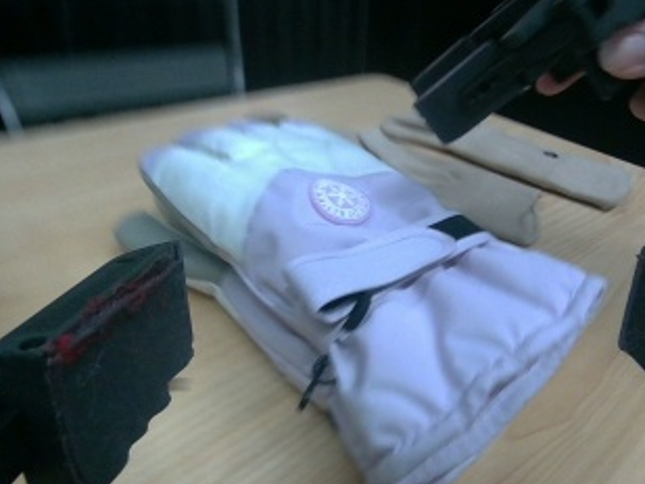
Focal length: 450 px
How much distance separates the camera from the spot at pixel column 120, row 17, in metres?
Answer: From where the picture was taken, the spot at pixel column 120, row 17 is about 1.301 m away.
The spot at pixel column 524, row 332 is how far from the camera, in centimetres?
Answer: Relative to the camera, the spot at pixel column 524, row 332 sits at a depth of 15.3 cm.
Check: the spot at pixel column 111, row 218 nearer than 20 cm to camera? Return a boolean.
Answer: false
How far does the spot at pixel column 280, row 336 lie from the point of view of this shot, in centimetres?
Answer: Looking through the camera, the spot at pixel column 280, row 336 is about 21.0 cm away.
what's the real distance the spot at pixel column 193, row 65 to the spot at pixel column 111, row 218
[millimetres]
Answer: A straight line from the spot at pixel column 193, row 65 to the spot at pixel column 111, row 218 would be 1116 mm long.
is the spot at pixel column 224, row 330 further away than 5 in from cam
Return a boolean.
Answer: true
